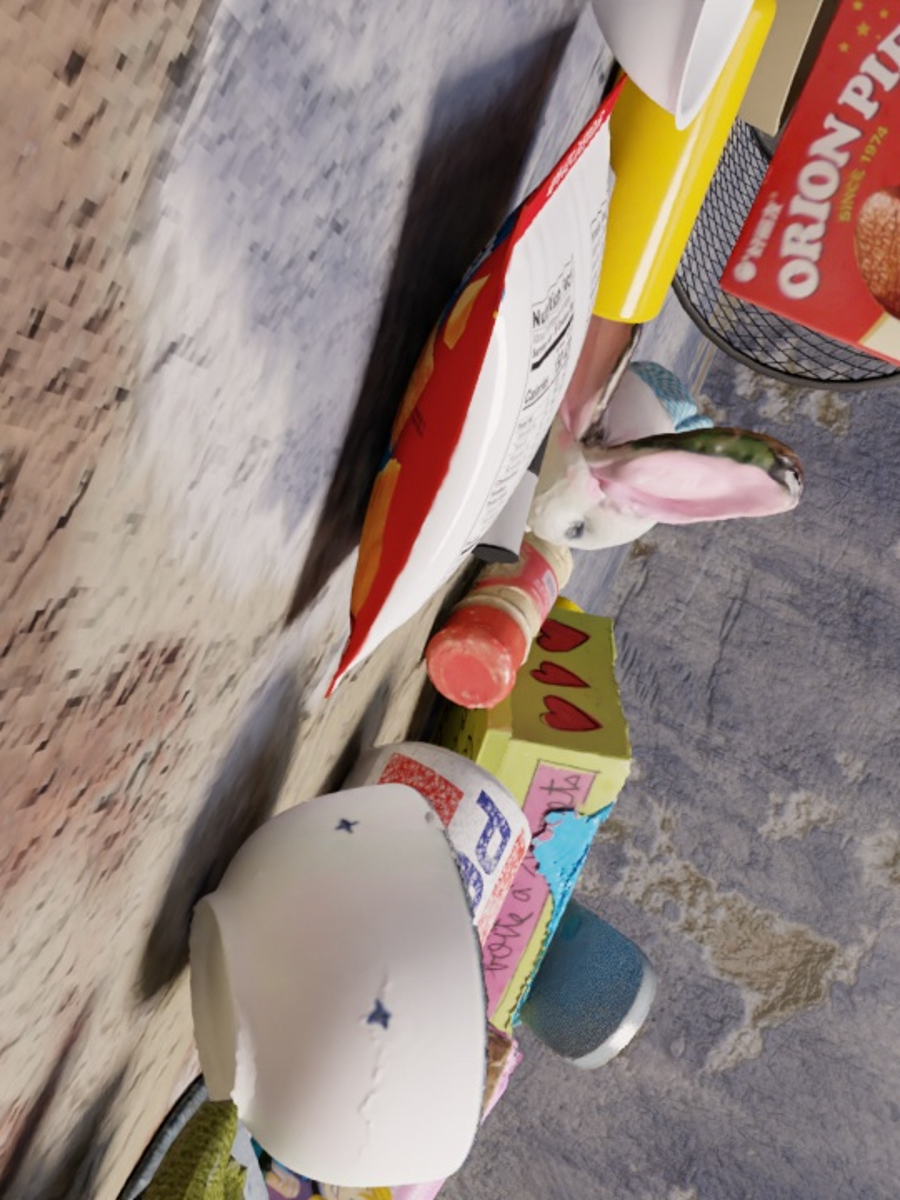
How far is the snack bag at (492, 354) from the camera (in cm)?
41.3
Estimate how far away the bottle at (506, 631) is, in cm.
71.3
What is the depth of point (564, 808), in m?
0.767
